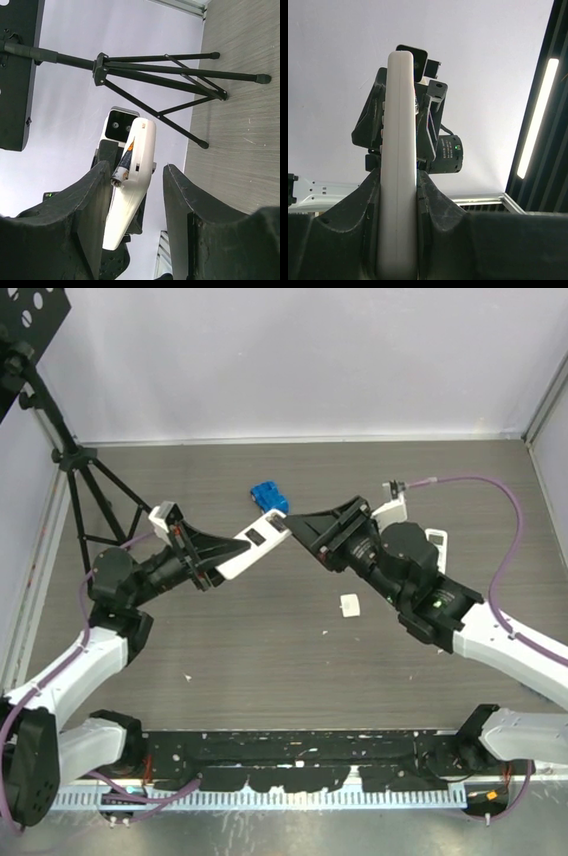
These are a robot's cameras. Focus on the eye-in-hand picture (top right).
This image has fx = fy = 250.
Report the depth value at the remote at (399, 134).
About 122 millimetres
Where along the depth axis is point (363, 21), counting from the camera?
About 701 millimetres
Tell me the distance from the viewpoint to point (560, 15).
About 2776 millimetres
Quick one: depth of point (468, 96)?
About 885 millimetres
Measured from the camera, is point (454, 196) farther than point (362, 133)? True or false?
True
